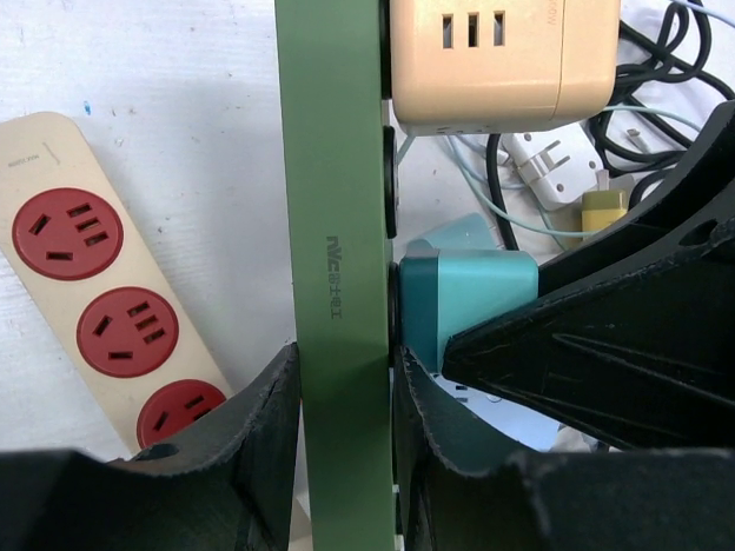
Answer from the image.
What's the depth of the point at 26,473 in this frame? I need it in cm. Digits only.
3.3

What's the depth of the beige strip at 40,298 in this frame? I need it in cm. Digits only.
17.6

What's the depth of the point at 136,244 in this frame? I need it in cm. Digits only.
19.1

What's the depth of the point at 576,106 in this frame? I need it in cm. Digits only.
11.6

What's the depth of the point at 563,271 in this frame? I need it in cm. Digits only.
16.2

